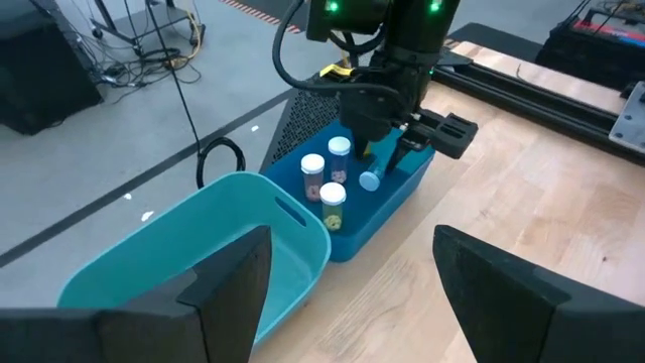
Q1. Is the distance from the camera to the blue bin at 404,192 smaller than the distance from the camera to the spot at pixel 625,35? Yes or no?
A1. yes

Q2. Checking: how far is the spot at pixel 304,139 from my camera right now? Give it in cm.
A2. 90.4 cm

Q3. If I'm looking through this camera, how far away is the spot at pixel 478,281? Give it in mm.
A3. 81 mm

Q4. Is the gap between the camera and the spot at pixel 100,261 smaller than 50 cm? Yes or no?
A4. yes

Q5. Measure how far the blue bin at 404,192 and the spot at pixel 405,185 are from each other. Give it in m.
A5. 0.019 m

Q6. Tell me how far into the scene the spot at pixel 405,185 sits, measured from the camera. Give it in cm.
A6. 36.0 cm

